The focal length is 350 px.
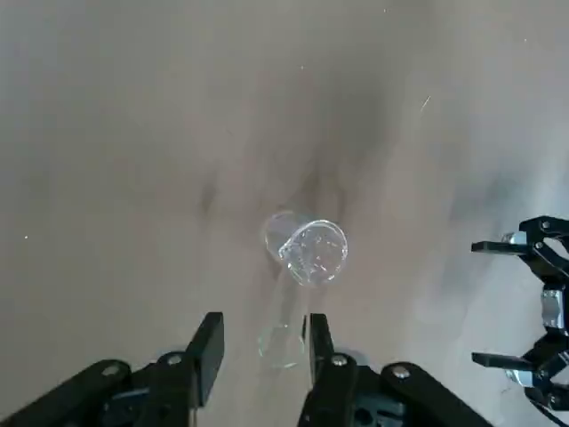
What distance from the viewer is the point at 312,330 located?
0.130 metres

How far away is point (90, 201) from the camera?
0.236 metres

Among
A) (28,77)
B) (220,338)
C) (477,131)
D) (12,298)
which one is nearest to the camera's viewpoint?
(220,338)

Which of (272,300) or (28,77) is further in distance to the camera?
(272,300)

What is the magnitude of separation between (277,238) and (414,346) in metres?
0.220

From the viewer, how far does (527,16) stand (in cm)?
35.6

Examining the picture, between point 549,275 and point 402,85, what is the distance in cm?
20.9

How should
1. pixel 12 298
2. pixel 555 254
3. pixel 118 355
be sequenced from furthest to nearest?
pixel 555 254
pixel 118 355
pixel 12 298

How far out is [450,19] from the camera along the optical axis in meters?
0.320

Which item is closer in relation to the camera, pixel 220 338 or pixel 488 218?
pixel 220 338

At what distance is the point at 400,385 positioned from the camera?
0.094m

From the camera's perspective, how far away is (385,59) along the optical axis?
0.990ft

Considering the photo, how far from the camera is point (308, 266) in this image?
1.028ft

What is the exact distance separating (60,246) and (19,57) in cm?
12.0

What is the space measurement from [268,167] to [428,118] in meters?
0.169

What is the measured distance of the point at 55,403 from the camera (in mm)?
87

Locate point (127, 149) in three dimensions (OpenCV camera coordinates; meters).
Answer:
(-0.110, -0.048, 0.238)

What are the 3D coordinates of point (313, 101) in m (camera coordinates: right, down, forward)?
(0.023, -0.096, 0.284)

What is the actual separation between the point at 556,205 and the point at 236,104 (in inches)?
16.87

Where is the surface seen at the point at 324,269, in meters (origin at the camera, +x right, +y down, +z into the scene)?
(0.036, 0.047, 0.321)

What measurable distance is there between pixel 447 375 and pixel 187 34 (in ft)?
1.506

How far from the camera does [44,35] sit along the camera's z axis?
0.684 ft

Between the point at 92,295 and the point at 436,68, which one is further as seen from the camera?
the point at 436,68
